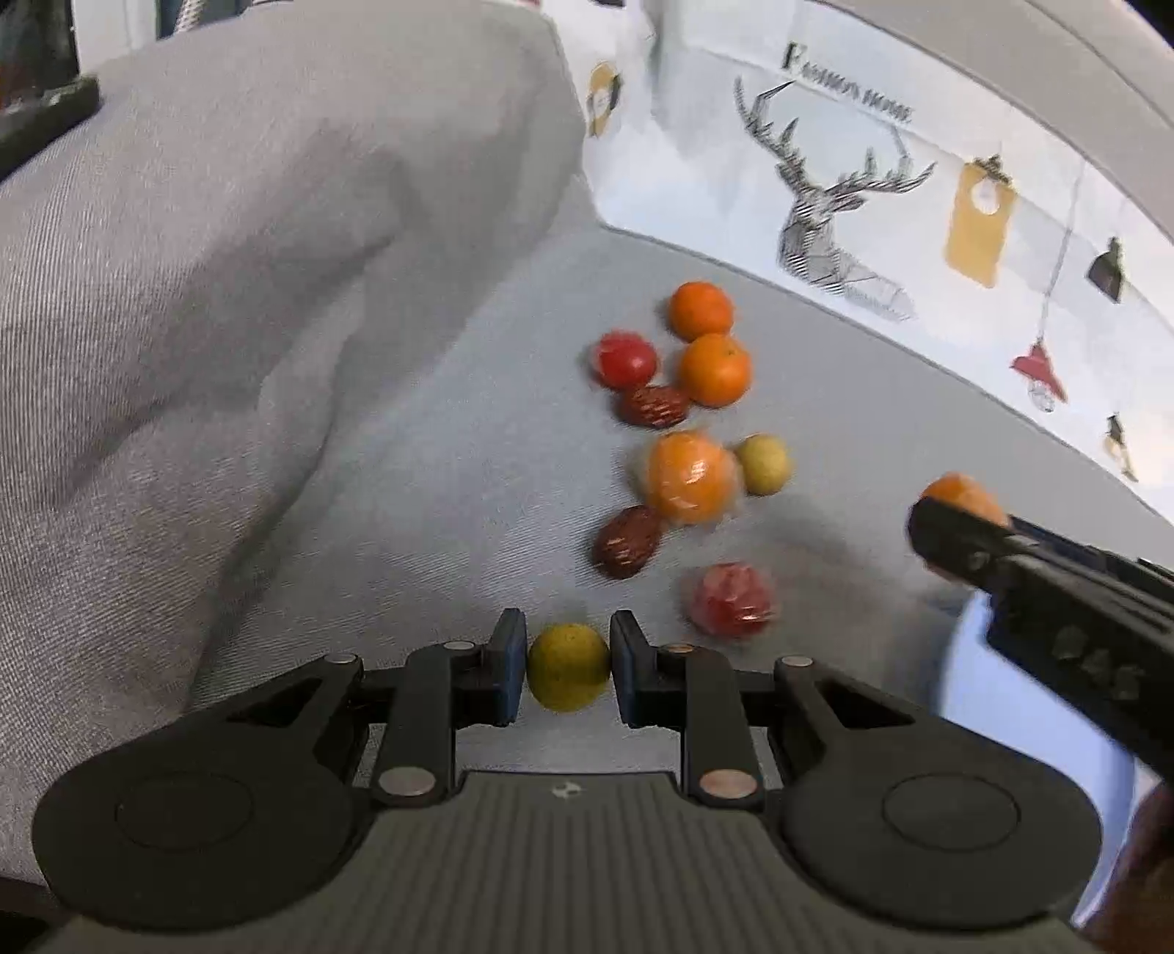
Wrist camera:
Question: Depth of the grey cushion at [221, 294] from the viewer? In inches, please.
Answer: approximately 5 inches

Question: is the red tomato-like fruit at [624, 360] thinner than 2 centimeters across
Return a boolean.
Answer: false

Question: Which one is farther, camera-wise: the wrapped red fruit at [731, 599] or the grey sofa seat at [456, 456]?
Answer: the grey sofa seat

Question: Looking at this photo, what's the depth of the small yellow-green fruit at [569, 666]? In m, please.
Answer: approximately 0.13 meters

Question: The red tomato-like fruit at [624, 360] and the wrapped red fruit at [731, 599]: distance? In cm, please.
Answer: approximately 12 centimeters

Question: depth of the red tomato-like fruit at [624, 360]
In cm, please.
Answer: approximately 25 centimeters

